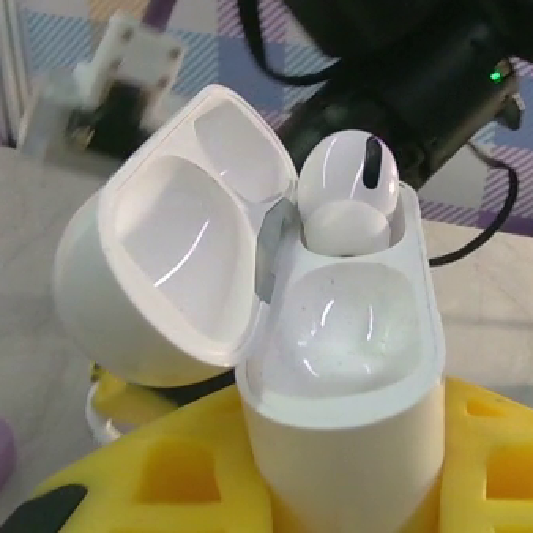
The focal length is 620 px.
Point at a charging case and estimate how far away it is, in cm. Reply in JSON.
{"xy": [188, 276], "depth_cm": 6.4}
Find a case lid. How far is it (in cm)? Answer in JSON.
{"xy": [183, 210], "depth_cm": 7.1}
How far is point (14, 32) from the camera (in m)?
0.80
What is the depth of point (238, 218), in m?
0.08
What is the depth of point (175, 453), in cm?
6.9
